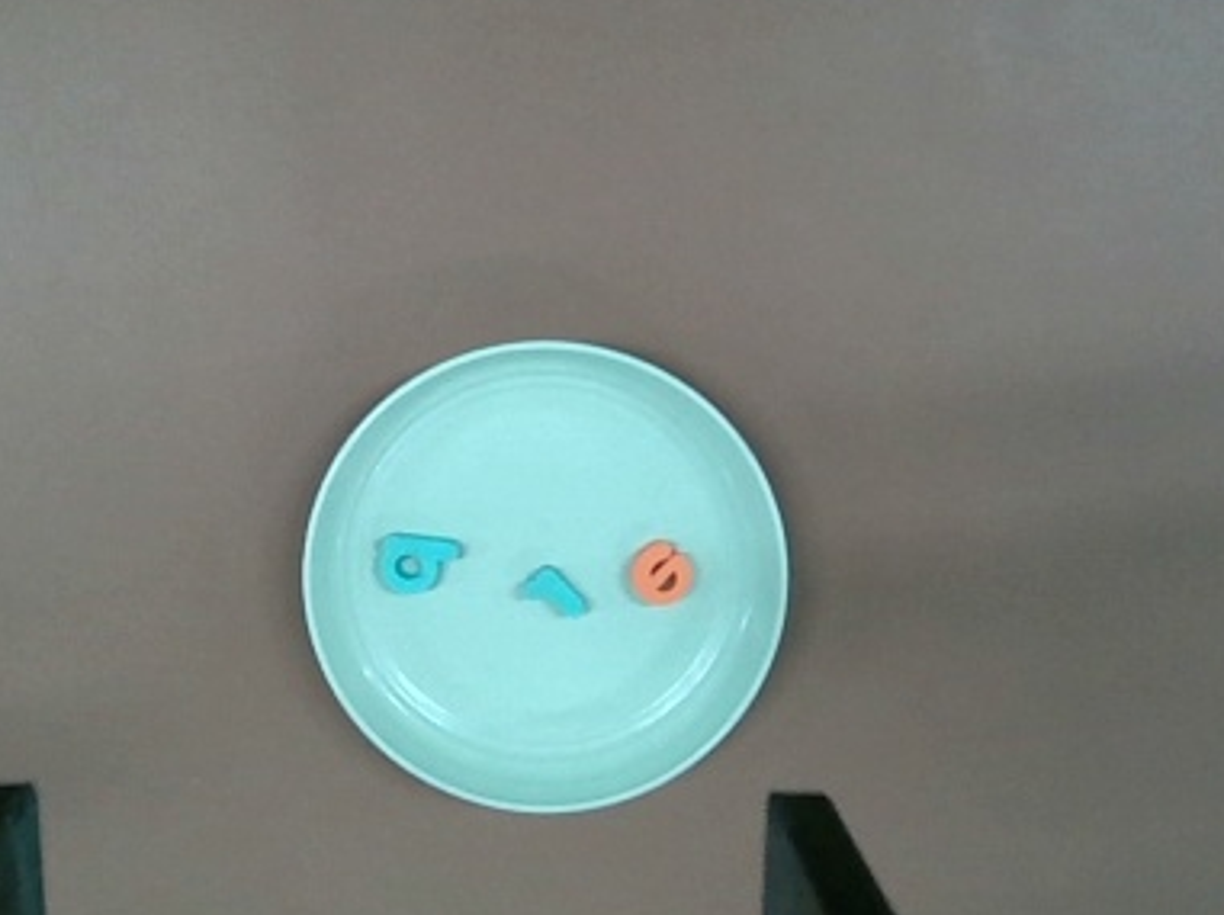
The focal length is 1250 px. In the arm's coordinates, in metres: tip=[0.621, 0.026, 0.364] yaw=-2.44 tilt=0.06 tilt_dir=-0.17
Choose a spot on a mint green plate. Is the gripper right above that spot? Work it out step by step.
Mint green plate: pixel (563, 457)
Going straight down, the gripper lands at: (497, 449)
Gap right in the image ≈ 0.028 m
Gap up in the image ≈ -0.004 m
Image right, in the arm's axes = (cos(yaw), sin(yaw)) = (cos(-2.44), sin(-2.44)) = (-0.764, -0.645)
Image up, in the arm's axes = (-sin(yaw), cos(yaw)) = (0.645, -0.764)
Move = gap right * image right + gap up * image up = 0.028 * (-0.764, -0.645) + (-0.004) * (0.645, -0.764) = (-0.024, -0.015) m
Goal = tip + move = (0.621, 0.026) + (-0.024, -0.015) = (0.597, 0.011) m
Length of the move = sqrt((-0.024)^2 + (-0.015)^2) = 0.028 m
Lined up (within 0.02 m)? 0.028 >= 0.02, so no
